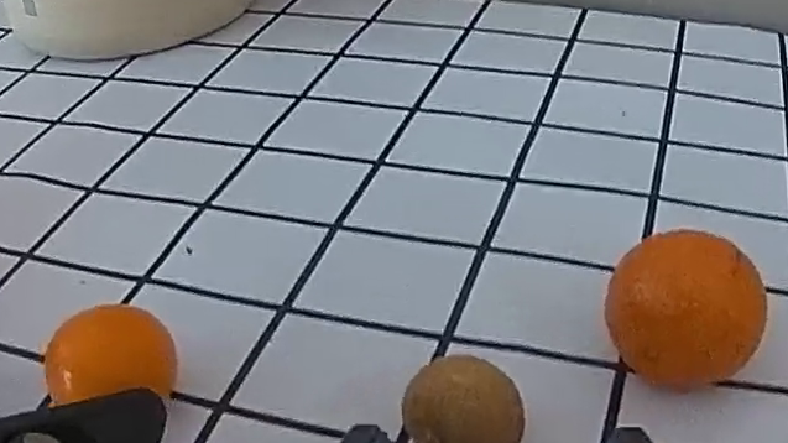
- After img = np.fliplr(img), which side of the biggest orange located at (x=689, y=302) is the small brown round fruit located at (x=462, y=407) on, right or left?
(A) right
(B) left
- A
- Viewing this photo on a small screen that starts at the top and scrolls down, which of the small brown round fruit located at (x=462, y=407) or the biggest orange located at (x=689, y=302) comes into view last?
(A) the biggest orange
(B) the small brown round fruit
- B
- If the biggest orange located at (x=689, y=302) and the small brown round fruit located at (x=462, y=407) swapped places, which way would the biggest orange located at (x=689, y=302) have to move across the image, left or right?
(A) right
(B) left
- B
